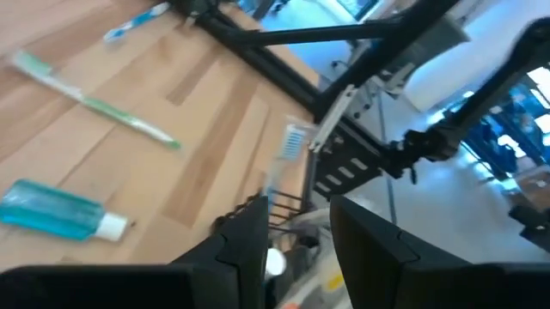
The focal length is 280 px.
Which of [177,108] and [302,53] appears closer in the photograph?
[177,108]

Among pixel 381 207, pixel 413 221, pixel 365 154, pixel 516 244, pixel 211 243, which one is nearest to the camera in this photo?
pixel 211 243

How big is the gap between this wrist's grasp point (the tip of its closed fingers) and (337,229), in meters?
0.018

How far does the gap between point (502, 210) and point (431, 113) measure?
190.4 centimetres

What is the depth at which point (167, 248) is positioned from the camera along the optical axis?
287 millimetres

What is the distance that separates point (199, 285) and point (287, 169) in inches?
17.12

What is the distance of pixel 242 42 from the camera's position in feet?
1.763

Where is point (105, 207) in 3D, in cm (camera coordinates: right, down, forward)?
(-16.9, 4.9, 27.2)

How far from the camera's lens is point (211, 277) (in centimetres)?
4.1

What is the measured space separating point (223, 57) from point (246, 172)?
9.66 inches

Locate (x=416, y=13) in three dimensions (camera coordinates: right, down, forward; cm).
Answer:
(22.8, -23.6, 45.1)

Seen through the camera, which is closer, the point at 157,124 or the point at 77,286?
the point at 77,286

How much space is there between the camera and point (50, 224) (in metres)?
0.227

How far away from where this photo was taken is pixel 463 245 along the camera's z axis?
9.494 ft

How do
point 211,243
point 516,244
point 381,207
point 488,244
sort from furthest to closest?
point 516,244, point 488,244, point 381,207, point 211,243

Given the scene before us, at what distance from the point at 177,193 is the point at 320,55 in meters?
3.105

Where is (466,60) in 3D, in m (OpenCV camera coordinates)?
(2.634, -1.346, 3.828)

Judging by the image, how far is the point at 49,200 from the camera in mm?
230

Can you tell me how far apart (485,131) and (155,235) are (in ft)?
16.830

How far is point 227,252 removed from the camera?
0.204 feet

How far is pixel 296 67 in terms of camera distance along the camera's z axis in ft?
2.233

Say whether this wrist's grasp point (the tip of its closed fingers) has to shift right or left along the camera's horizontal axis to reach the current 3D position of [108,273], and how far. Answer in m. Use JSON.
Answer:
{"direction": "left", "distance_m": 0.031}

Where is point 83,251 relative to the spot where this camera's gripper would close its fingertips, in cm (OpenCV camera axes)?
(-18.1, 6.4, 13.4)

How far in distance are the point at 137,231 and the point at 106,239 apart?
32 mm

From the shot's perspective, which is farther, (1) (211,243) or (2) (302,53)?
(2) (302,53)

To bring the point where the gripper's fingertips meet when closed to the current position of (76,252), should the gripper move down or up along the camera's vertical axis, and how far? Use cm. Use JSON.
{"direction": "down", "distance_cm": 6.4}

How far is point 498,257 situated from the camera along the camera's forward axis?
10.888 feet
